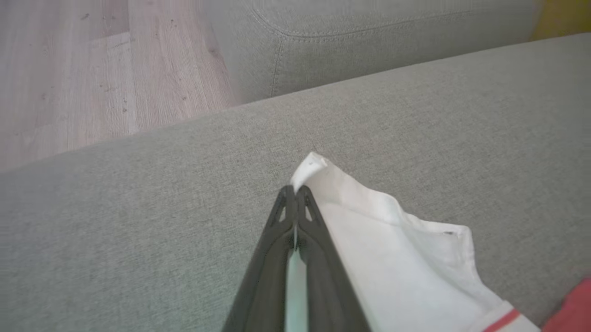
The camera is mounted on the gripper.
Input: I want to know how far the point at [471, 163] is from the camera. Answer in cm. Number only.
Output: 16.9
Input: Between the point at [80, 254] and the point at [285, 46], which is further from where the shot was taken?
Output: point at [285, 46]
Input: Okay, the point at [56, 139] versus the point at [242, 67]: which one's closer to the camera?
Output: point at [242, 67]
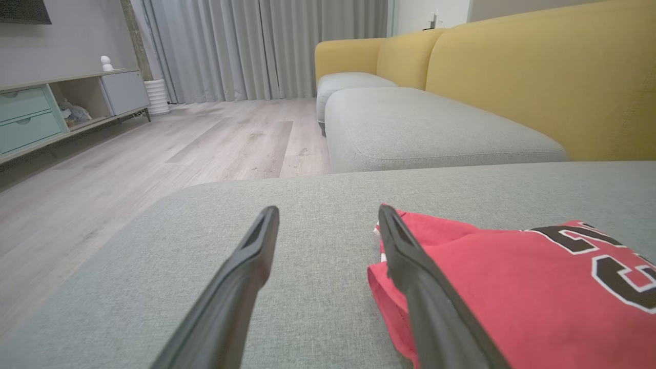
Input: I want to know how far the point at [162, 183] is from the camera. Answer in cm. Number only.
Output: 123.5
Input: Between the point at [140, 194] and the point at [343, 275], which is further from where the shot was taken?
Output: point at [140, 194]
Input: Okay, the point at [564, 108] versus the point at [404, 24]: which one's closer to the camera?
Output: point at [564, 108]
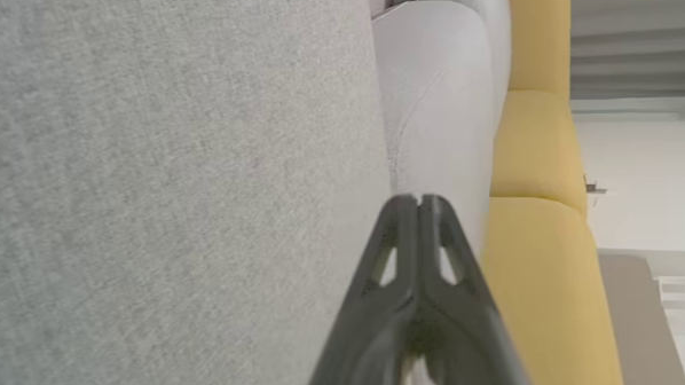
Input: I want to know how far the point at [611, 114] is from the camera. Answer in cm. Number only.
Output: 321.5
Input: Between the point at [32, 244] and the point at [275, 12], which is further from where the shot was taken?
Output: point at [275, 12]
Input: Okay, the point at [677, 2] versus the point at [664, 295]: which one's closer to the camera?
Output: point at [664, 295]
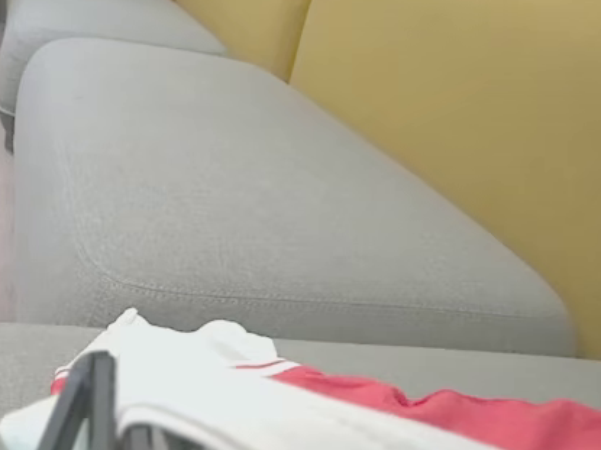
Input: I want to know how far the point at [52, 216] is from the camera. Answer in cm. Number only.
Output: 74.5
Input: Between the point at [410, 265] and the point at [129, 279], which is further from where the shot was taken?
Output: point at [410, 265]
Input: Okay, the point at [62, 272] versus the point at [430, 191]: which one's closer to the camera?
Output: point at [62, 272]
